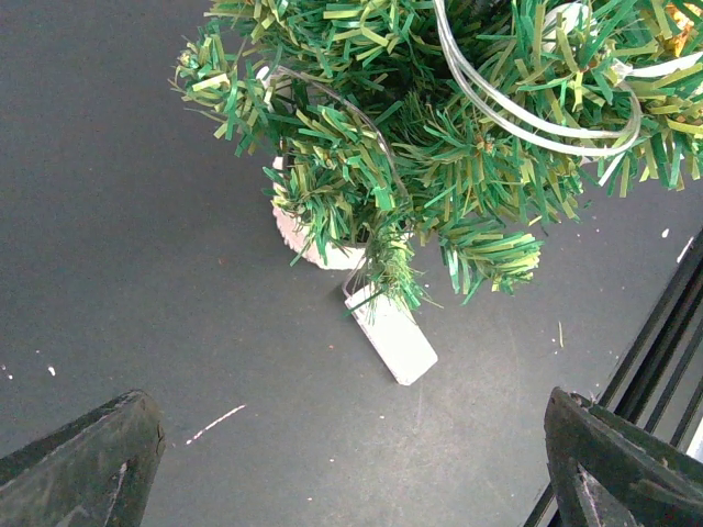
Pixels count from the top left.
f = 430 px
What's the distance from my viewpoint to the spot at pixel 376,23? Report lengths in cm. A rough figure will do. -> Around 12 cm
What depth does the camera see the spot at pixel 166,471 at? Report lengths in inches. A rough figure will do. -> Around 10 in
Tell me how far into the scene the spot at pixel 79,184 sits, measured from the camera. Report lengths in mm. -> Around 288 mm
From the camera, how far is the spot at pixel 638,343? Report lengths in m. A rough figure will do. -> Around 0.41 m
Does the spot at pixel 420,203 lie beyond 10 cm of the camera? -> Yes
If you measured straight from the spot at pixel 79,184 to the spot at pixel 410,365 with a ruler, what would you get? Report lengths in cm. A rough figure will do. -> Around 26 cm
